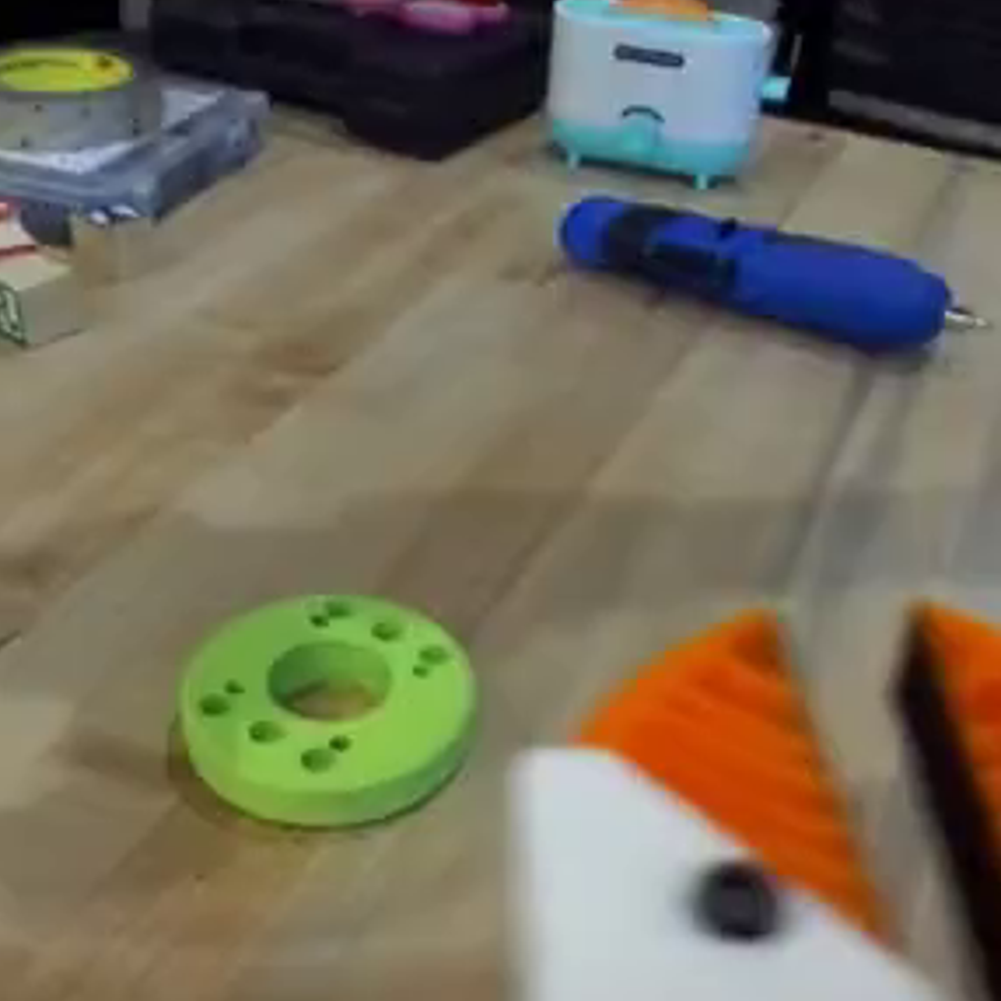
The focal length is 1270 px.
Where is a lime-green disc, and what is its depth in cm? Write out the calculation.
Pixel: (330, 680)
Edge pixels: (176, 712), (474, 712)
Size in the image = 474 - 176 = 298 px
Real size ≈ 8.7 cm
Distance from the camera = focal length * real size / size in the image = 1270 * 8.7 / 298 = 37.1 cm
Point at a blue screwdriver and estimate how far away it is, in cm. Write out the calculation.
Pixel: (859, 295)
Edge pixels: (760, 317), (784, 237)
Size in the image = sqrt((784 - 760)^2 + (317 - 237)^2) = 84 px
Real size ≈ 4.1 cm
Distance from the camera = focal length * real size / size in the image = 1270 * 4.1 / 84 = 62.0 cm
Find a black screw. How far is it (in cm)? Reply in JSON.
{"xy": [736, 897], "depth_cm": 11.3}
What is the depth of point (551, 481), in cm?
52.3
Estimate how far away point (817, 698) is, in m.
0.43
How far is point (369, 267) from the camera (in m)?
0.67
